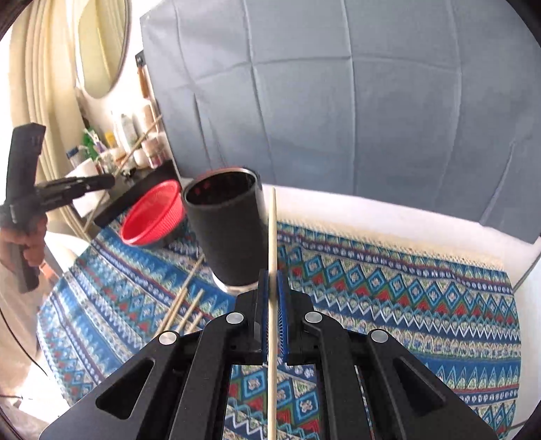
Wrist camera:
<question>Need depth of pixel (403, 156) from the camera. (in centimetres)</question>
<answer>36.1cm</answer>
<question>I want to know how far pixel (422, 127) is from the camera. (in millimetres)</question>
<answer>305mm</answer>
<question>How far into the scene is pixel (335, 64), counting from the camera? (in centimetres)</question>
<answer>31.3cm</answer>
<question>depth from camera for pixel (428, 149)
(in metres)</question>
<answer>0.324m</answer>
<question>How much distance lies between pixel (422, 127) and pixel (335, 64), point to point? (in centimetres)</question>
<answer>20.0cm</answer>
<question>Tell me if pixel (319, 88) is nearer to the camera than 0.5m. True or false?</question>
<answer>true</answer>
